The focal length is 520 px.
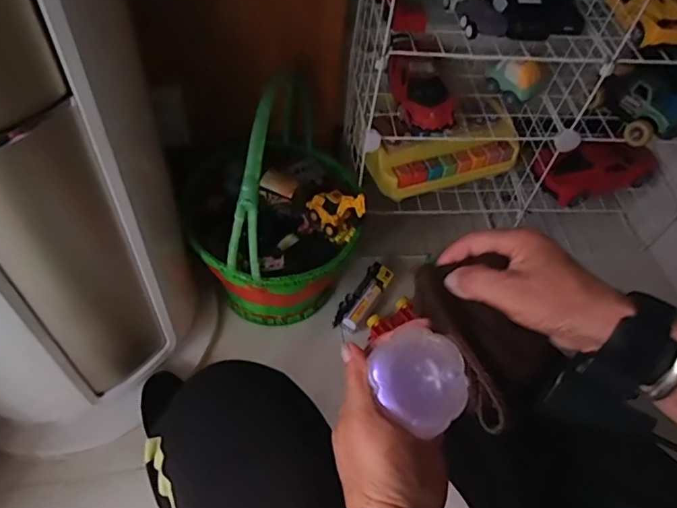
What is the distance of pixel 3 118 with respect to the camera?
416 millimetres

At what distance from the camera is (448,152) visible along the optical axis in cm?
86.2

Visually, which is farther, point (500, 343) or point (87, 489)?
point (87, 489)

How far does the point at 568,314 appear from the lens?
0.323 m

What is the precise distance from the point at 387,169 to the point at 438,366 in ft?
1.788

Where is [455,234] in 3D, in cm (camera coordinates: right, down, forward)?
(23.1, -3.8, 103.2)

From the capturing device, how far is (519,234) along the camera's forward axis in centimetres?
35.5

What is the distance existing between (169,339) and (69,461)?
246 mm

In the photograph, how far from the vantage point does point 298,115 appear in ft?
2.749

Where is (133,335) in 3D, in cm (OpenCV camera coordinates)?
(-29.8, 11.9, 75.5)

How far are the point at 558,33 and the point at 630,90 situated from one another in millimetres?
183

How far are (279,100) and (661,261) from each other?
0.816 m

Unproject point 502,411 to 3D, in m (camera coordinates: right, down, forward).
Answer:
(0.100, 0.096, 0.317)

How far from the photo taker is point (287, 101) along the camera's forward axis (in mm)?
814

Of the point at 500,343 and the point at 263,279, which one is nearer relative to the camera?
the point at 500,343

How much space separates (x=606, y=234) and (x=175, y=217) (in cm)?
85.6

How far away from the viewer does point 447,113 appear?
737 mm

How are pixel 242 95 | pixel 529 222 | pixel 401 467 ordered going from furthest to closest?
pixel 529 222 → pixel 242 95 → pixel 401 467

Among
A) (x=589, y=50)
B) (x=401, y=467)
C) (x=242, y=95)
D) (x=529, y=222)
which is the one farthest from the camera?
(x=529, y=222)

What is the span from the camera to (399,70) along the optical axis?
777 millimetres

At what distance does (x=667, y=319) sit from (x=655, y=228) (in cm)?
82.3

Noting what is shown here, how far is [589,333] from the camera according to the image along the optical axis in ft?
1.060

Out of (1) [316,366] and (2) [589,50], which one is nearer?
(2) [589,50]
